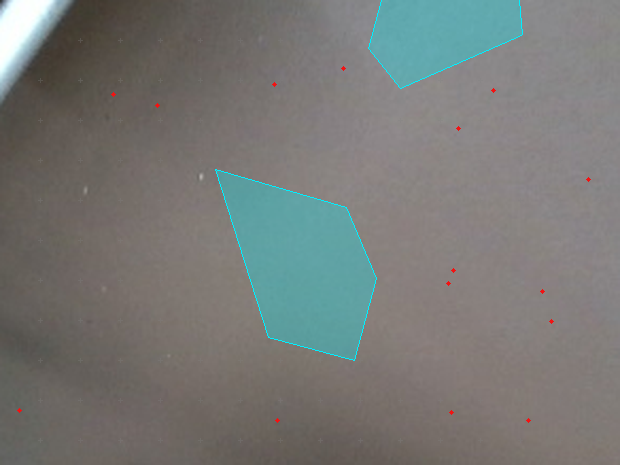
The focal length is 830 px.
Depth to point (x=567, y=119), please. From where the picture was taken, point (x=567, y=119) is about 31.4 cm away.
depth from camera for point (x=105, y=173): Point (x=105, y=173) appears at a camera distance of 31.3 cm.
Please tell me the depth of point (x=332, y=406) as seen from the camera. The depth at point (x=332, y=406) is 32.8 cm.
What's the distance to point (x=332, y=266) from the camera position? The z-distance from the camera to point (x=332, y=266) is 32.0 cm.
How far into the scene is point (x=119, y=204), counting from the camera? Point (x=119, y=204) appears at a camera distance of 31.4 cm.
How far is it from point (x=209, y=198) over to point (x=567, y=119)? Point (x=209, y=198) and point (x=567, y=119) sit about 13.7 cm from each other.
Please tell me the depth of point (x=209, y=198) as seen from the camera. Seen from the camera, point (x=209, y=198) lies at a depth of 31.5 cm.
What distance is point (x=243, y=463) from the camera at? In camera coordinates, point (x=243, y=463) has a depth of 33.1 cm.
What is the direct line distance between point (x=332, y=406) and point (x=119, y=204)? The distance separating point (x=332, y=406) and point (x=119, y=204) is roughly 11.6 cm.
